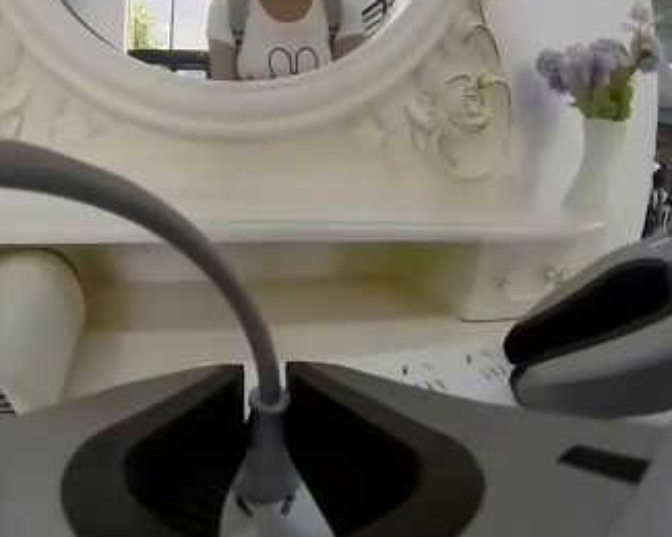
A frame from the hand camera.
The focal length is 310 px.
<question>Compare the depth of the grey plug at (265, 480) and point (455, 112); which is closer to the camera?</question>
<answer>grey plug at (265, 480)</answer>
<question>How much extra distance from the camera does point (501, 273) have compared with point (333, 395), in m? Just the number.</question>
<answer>0.174</answer>
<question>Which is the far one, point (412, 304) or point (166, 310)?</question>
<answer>point (412, 304)</answer>
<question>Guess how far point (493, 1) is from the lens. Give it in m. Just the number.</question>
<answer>0.299</answer>
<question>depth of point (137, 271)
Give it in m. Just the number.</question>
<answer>0.252</answer>
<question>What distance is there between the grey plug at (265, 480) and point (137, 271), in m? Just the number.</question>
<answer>0.223</answer>
